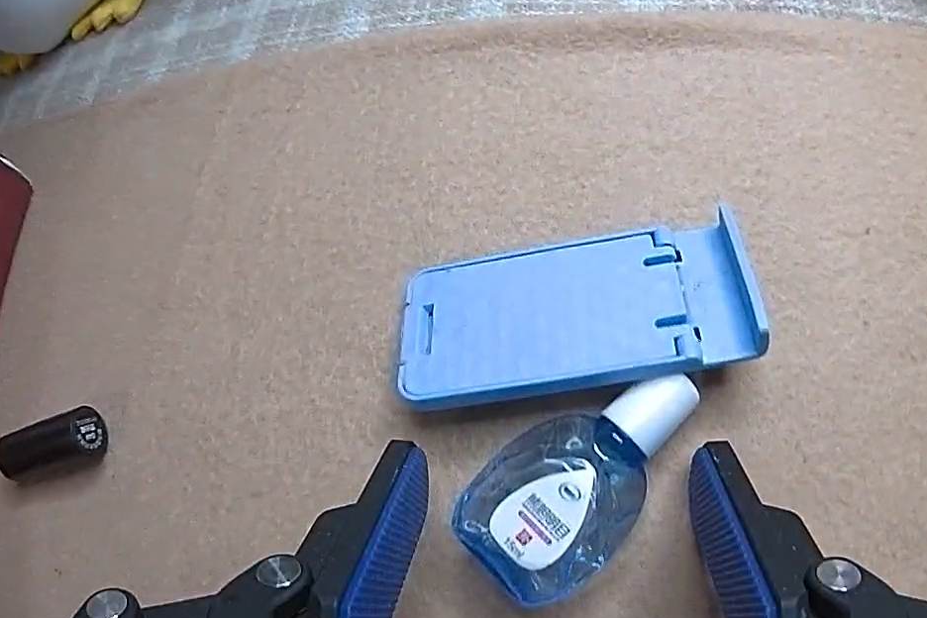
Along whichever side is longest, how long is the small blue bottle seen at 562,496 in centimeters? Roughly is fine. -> 5
